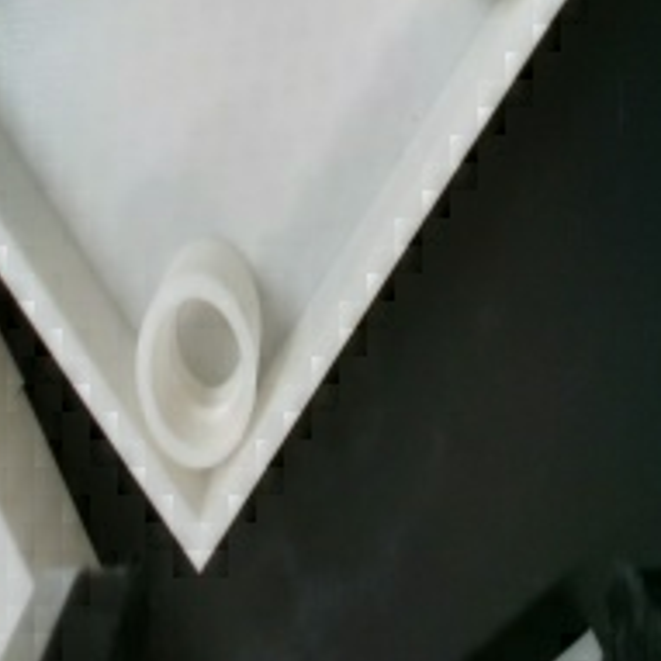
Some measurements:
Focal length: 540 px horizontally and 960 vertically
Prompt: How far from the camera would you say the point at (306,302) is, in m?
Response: 0.180 meters

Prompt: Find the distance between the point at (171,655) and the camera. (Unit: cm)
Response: 20.1 centimeters

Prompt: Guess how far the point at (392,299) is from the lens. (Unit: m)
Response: 0.183 meters

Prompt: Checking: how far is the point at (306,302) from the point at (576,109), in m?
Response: 0.095 meters

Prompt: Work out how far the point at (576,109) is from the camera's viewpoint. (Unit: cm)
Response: 17.6 centimeters

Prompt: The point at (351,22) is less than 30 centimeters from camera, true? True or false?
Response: true

